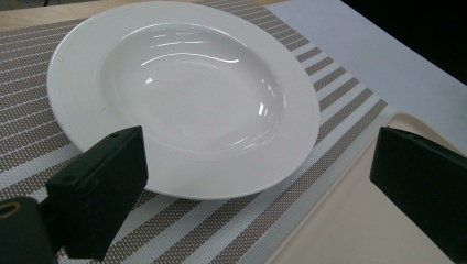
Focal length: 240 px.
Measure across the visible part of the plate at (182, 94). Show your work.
True size ≈ 20.0 cm
Edge pixels: (47, 71), (318, 128)
Apparent size = √((318 − 47)² + (128 − 71)²) = 277 px
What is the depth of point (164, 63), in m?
0.230
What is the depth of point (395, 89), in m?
0.340
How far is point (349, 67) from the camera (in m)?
0.340
